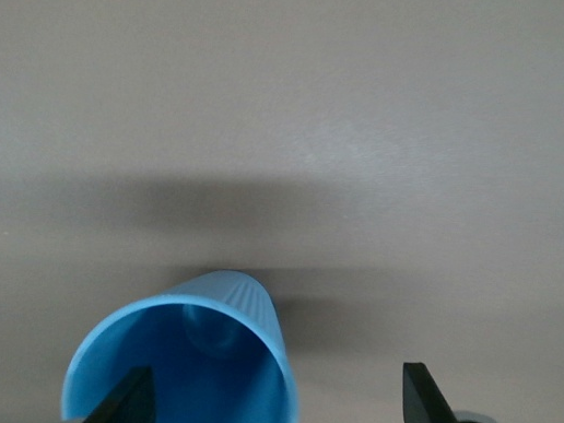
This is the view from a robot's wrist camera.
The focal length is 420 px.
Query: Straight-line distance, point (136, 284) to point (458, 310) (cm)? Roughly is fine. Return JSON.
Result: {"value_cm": 19}
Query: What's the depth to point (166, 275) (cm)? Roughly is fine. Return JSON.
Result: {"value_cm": 25}
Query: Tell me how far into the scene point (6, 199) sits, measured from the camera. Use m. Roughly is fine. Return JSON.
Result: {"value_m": 0.25}
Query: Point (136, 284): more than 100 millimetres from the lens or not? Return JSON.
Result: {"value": true}
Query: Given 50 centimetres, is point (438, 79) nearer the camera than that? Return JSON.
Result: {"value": true}
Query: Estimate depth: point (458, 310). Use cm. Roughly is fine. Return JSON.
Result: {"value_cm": 25}
